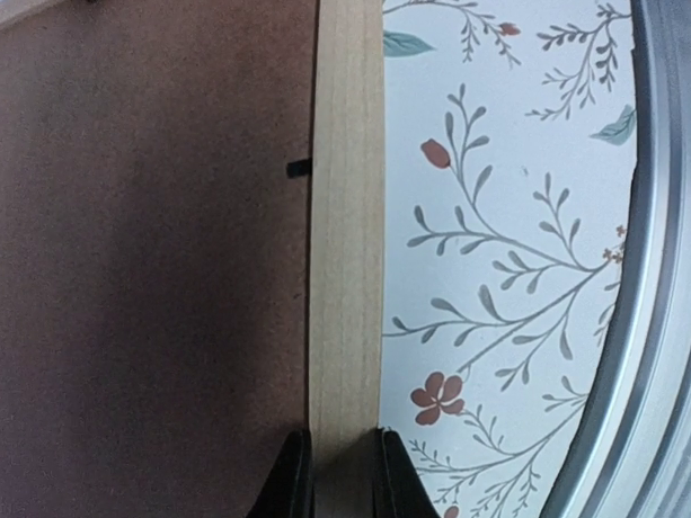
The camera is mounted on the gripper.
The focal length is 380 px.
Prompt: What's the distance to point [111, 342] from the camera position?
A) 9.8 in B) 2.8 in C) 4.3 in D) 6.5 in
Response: C)

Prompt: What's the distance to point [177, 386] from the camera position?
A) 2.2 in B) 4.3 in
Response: B)

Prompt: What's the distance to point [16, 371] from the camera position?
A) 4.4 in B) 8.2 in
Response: A)

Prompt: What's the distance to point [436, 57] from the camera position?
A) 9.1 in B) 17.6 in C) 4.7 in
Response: C)

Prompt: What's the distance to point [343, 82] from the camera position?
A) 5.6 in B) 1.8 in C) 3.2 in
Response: C)

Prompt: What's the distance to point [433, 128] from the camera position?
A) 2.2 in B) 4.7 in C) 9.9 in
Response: B)

